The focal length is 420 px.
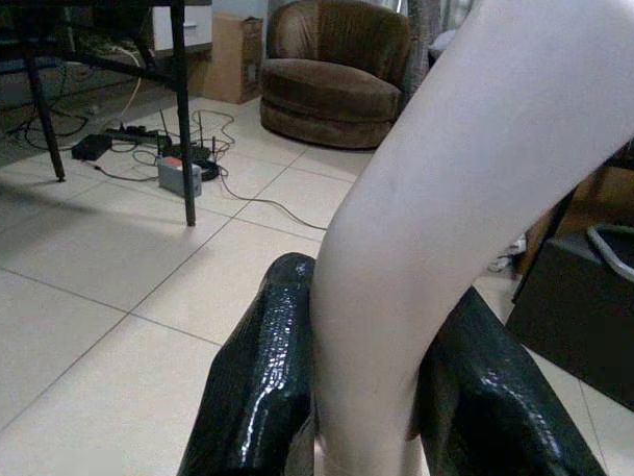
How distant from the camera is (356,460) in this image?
0.256 ft

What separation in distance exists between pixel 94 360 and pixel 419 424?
3.119ft

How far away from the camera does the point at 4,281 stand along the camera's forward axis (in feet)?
3.318

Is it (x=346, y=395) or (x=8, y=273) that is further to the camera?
(x=8, y=273)

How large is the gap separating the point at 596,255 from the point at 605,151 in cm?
97.1

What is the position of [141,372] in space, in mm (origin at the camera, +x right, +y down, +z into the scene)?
(-354, 270, 859)

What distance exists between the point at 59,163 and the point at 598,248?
1.571 meters

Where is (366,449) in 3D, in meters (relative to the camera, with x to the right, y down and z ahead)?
(0.009, 0.037, 0.075)

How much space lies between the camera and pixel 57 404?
790 mm

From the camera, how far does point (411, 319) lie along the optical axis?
0.060 meters

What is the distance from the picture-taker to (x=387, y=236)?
5.8cm

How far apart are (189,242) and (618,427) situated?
1117 millimetres

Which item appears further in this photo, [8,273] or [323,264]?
[8,273]

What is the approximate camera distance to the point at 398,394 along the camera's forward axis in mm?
67

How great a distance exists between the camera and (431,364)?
2.48 inches

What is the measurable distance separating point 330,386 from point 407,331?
1.8cm

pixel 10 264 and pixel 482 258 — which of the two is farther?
pixel 10 264

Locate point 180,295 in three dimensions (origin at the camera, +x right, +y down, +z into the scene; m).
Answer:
(-0.334, 0.140, 1.044)

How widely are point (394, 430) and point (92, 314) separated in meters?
1.041

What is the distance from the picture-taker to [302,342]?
6.4cm

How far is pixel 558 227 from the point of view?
1133mm
